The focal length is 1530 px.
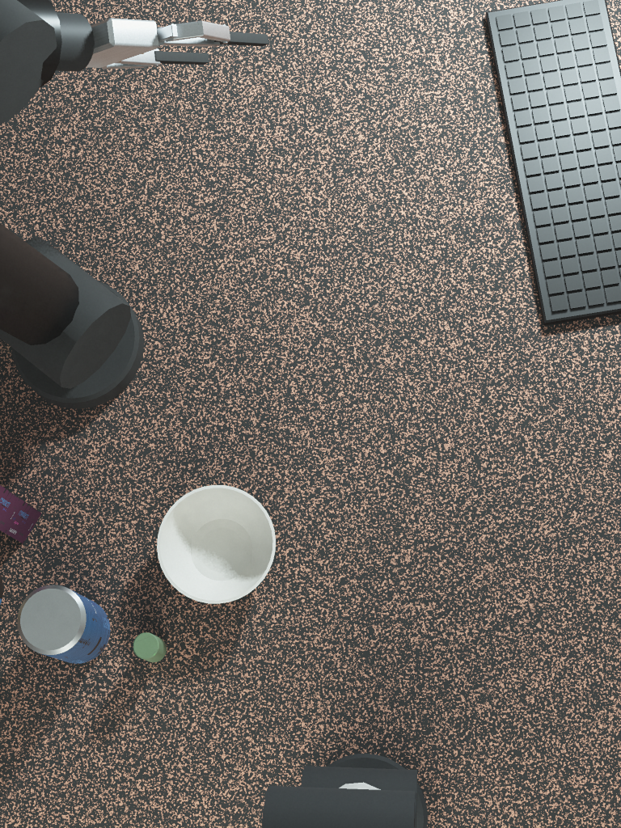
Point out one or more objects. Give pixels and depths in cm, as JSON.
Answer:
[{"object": "keyboard", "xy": [564, 149], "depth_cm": 161.5}, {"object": "can", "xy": [63, 624], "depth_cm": 143.1}]

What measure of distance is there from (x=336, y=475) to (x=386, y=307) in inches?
7.35

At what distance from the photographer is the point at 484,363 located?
1.585 metres

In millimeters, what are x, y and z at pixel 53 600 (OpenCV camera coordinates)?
(-242, 176, 1437)

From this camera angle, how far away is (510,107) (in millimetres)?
1634

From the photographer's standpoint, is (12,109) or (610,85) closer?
(12,109)

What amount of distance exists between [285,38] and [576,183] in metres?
0.361

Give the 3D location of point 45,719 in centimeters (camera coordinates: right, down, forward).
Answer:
(-26.6, 30.7, 153.4)

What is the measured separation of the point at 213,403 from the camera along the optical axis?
1.597m

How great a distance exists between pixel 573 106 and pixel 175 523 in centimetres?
61.1

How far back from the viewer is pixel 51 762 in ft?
4.998

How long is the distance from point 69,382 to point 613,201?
0.595 metres

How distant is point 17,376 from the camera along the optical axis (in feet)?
5.311

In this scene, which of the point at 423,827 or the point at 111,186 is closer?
the point at 423,827

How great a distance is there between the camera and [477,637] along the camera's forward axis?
1521 mm

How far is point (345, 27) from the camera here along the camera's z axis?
1.685 metres

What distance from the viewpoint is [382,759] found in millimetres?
1468

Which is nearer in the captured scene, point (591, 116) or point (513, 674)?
point (513, 674)
